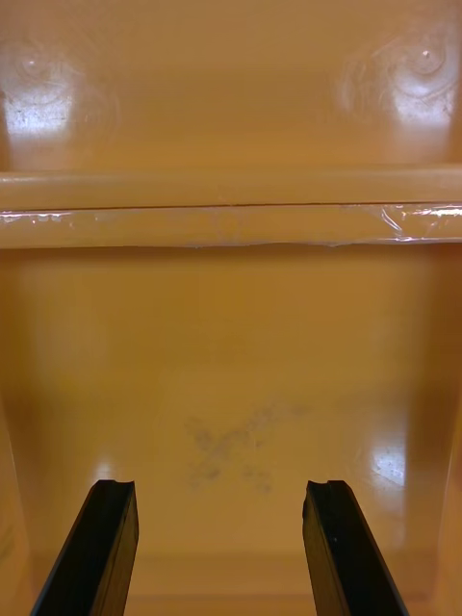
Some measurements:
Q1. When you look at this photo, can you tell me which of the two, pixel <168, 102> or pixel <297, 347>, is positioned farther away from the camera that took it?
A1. pixel <297, 347>

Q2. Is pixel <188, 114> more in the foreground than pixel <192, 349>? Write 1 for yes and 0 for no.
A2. 1

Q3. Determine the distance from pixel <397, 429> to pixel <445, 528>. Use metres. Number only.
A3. 0.088

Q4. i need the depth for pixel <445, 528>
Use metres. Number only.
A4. 0.267

